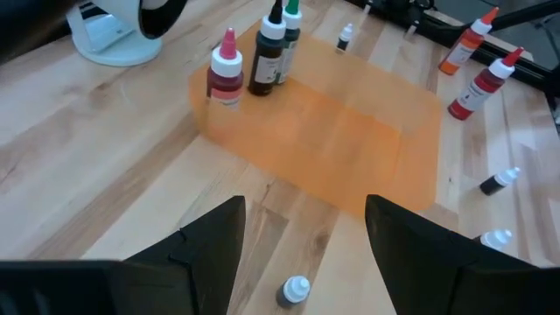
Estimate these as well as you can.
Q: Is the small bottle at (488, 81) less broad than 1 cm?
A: No
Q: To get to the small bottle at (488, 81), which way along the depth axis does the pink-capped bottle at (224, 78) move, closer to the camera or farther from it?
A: farther
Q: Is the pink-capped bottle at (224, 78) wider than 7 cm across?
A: No
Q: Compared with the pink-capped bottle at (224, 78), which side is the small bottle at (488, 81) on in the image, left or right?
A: right
